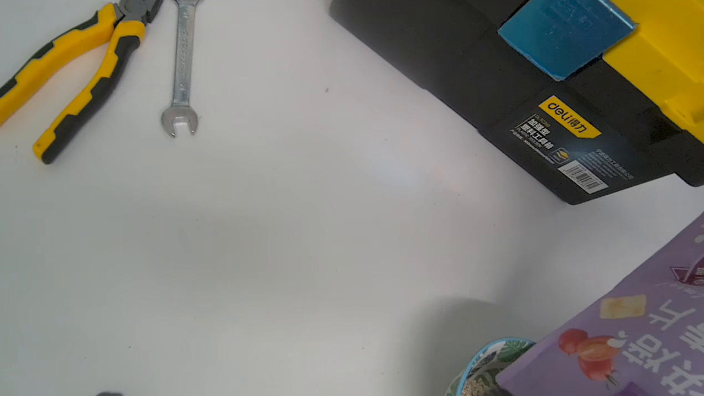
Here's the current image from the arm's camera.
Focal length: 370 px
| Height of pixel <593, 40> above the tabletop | 14 cm |
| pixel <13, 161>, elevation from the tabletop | 0 cm |
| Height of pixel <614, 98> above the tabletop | 11 cm |
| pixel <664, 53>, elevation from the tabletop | 15 cm |
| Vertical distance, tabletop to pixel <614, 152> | 8 cm |
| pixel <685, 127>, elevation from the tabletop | 13 cm |
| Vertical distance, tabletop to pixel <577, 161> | 5 cm |
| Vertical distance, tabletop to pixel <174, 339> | 0 cm |
